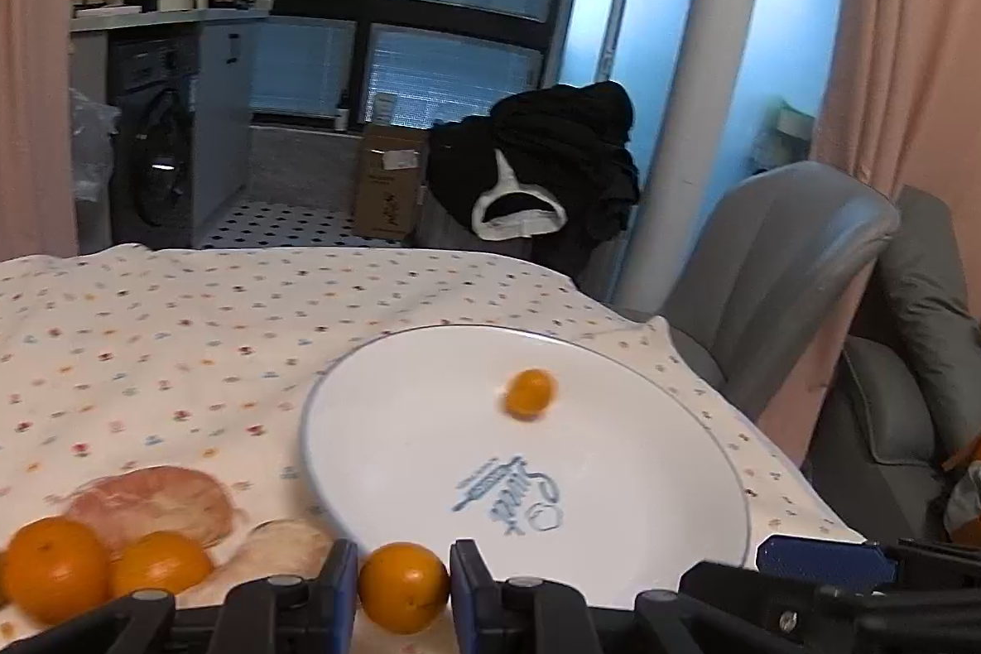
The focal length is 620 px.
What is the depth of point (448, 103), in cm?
249.3
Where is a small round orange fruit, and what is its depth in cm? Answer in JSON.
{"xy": [402, 589], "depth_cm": 13.5}
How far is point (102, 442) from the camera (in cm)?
27.3
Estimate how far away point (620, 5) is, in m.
1.49
